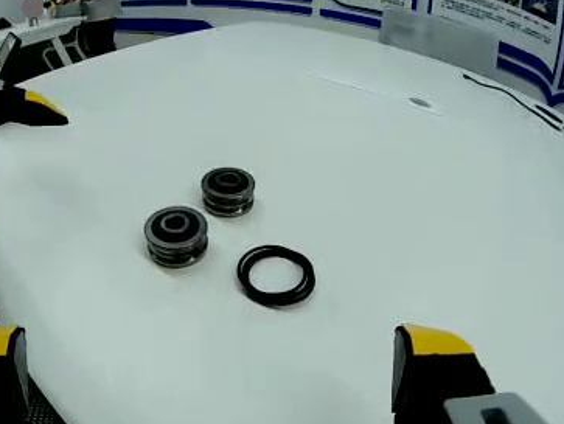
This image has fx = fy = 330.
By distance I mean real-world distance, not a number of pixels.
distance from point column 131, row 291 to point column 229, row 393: 3 inches
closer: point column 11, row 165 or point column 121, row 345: point column 121, row 345
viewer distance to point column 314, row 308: 8 inches
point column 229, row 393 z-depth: 6 inches
